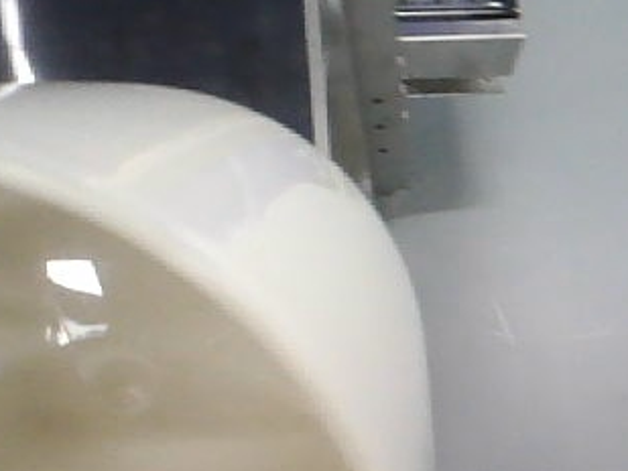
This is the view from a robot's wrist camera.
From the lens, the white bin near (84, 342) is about 178mm away.
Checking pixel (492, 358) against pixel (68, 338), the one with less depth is pixel (68, 338).
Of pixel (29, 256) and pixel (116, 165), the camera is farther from pixel (29, 256).
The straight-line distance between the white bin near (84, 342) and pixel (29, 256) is 17mm.
